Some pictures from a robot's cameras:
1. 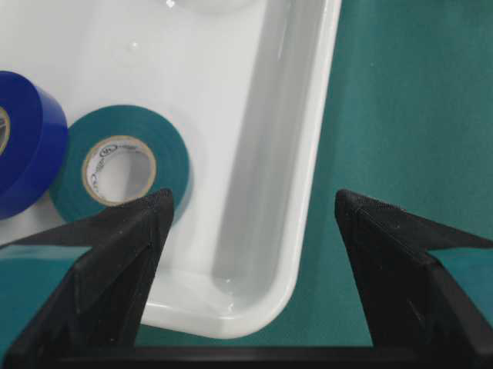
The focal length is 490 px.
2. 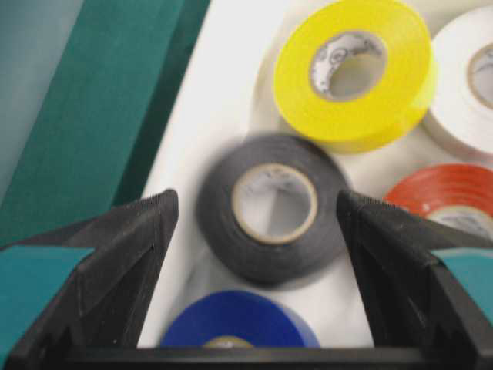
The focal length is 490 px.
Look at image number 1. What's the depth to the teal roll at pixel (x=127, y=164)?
10.3 inches
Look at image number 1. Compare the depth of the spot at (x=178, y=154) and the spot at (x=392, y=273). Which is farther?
the spot at (x=178, y=154)
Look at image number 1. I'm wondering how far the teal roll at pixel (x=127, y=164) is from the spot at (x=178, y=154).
1.3 inches
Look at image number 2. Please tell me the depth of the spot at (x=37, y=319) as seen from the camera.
3.5 inches
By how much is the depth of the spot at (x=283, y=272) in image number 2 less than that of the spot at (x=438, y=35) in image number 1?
2.9 inches
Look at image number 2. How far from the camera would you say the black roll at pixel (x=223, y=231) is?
9.0 inches
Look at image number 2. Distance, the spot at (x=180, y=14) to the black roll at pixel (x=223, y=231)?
5.1 inches
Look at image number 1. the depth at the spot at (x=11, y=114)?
9.1 inches
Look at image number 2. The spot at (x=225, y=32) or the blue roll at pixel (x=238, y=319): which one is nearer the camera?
the blue roll at pixel (x=238, y=319)
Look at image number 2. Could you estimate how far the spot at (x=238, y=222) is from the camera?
8.9 inches
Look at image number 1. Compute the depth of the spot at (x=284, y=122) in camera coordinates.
10.2 inches
